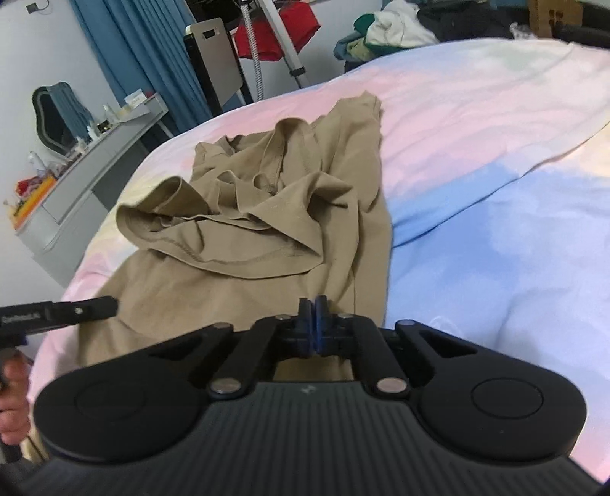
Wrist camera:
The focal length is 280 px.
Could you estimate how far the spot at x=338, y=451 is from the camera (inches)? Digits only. 1.6
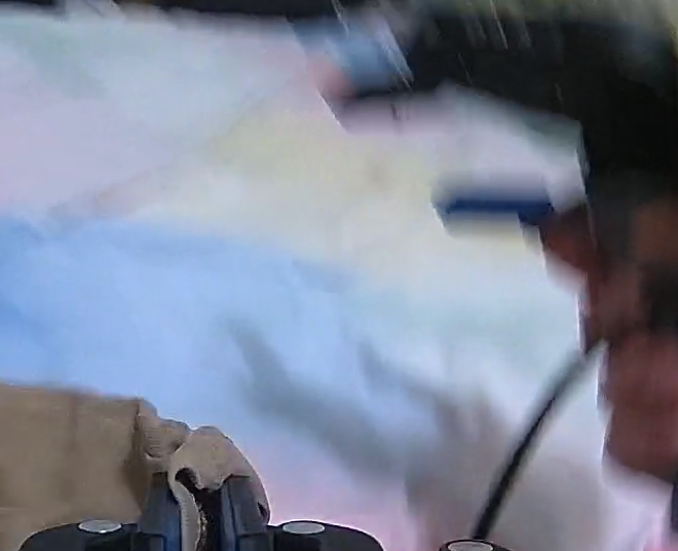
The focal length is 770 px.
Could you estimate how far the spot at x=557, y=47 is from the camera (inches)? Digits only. 7.4
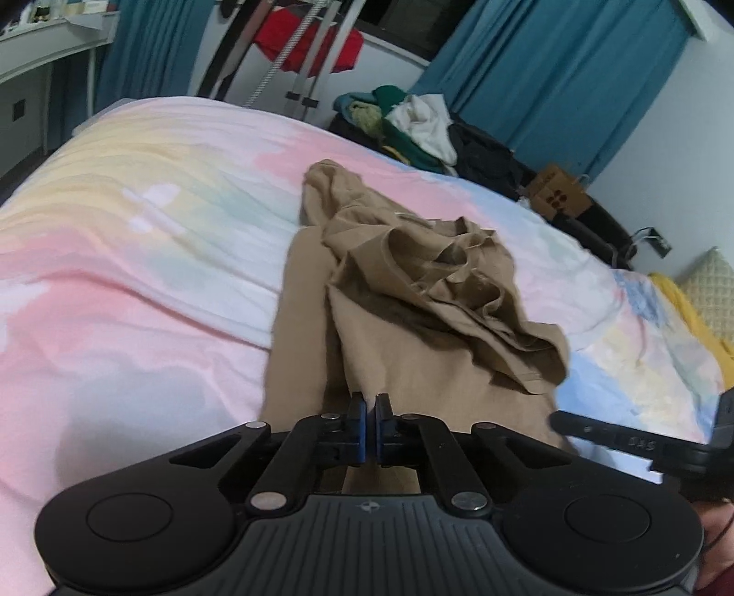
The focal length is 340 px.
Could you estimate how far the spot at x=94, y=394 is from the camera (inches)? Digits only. 5.3
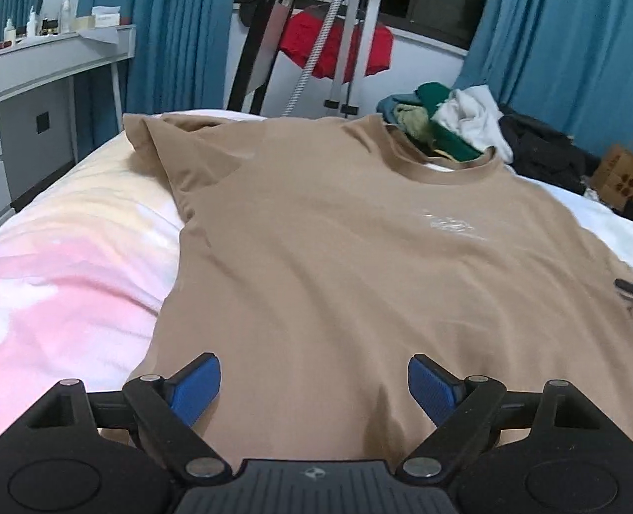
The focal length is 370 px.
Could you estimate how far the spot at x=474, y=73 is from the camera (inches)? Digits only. 52.6
